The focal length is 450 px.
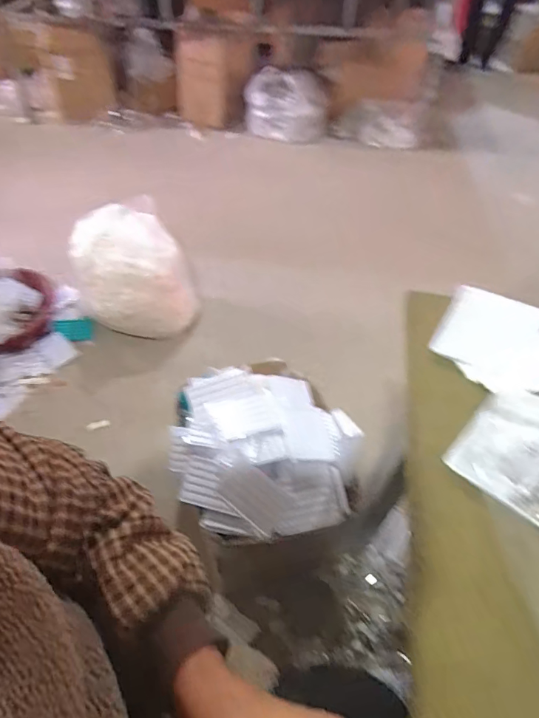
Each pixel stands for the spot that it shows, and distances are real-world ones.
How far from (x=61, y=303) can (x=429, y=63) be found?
7.192ft

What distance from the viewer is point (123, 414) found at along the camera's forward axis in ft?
4.355

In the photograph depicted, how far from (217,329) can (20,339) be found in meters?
0.637

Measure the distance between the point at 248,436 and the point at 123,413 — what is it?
2.070 feet

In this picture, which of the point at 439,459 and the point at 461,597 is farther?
the point at 439,459

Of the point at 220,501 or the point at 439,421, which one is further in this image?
the point at 220,501

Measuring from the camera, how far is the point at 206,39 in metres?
2.399

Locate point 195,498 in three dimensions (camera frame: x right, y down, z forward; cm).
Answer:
(-13.5, 25.5, 78.5)

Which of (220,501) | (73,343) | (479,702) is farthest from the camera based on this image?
(73,343)

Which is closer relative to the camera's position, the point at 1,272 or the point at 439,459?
the point at 439,459

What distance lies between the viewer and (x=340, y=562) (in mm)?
895

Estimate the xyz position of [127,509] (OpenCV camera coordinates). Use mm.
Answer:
(-116, 123, 346)

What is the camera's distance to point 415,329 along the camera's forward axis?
1.684ft

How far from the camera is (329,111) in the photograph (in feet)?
8.643

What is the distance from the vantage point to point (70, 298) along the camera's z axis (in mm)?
1623

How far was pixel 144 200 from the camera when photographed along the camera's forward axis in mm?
1569

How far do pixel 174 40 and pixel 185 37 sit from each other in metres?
0.075

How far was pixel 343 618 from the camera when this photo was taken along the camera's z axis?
824mm

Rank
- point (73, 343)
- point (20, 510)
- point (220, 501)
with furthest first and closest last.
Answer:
1. point (73, 343)
2. point (220, 501)
3. point (20, 510)

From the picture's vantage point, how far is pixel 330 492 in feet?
2.729

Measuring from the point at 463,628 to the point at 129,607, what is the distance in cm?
23.8

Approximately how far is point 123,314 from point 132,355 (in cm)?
15.7

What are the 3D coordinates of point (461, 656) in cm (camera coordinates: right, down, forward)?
(13.4, 20.9, 30.4)
